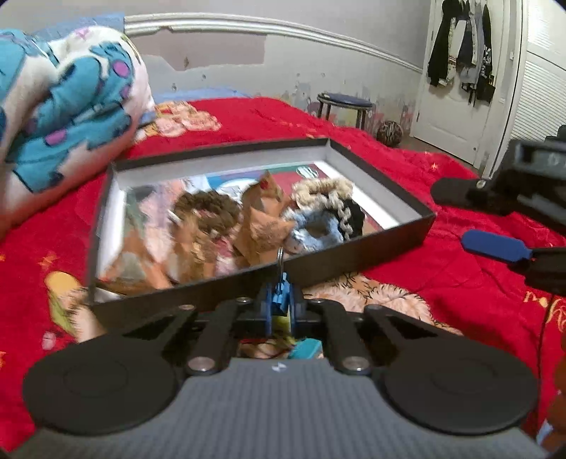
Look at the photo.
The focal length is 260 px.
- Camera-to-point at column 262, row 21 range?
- Somewhere near 1054 mm.
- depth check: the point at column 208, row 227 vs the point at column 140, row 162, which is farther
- The farther one is the point at column 140, row 162.
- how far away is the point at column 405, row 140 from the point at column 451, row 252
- About 2637 mm.
